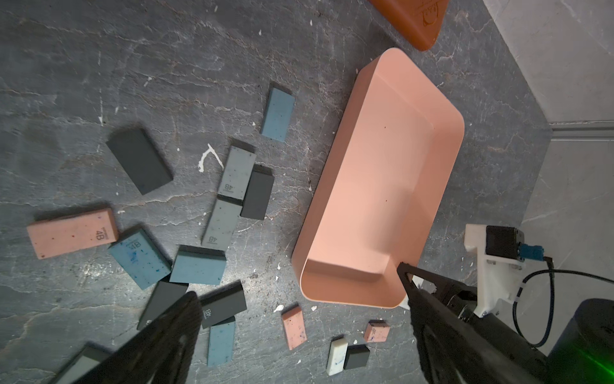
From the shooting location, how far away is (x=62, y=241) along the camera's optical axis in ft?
0.51

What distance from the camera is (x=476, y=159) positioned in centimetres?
40.9

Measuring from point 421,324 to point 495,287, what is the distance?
208 mm

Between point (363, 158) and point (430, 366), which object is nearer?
point (430, 366)

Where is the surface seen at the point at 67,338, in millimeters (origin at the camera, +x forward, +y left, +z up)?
(173, 192, -117)

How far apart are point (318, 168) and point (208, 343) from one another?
0.682 feet

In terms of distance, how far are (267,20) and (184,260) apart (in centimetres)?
22.1

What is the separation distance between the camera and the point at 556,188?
55.9 centimetres

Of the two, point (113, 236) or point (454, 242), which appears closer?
point (113, 236)

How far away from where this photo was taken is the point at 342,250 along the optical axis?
28.7 cm

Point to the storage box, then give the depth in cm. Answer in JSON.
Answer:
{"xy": [381, 186], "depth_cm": 29.9}

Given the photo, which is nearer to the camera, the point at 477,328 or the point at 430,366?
the point at 430,366

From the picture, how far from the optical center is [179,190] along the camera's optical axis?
0.19m

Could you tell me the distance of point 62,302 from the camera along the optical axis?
0.552 ft

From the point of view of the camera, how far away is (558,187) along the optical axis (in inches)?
21.96

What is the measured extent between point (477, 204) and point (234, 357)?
19.47 inches

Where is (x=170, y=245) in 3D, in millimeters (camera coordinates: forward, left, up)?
(196, 123, -53)

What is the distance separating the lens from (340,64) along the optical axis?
244 mm
